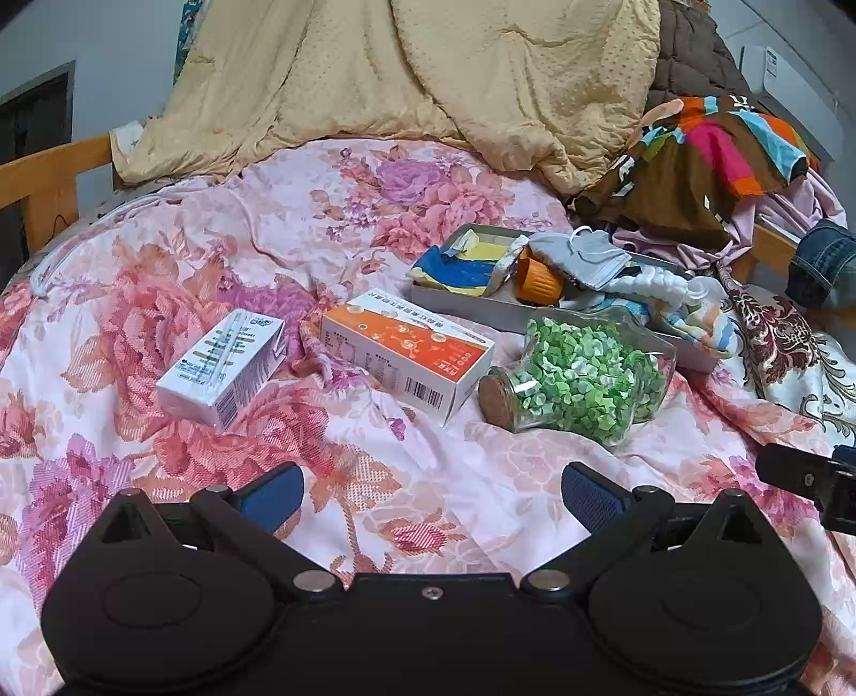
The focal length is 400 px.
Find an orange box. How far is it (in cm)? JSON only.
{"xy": [423, 358], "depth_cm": 30.0}
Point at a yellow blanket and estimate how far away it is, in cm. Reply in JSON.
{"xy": [542, 85], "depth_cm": 79.0}
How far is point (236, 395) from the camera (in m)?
0.262
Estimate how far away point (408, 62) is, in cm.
74.0
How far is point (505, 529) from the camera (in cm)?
23.2
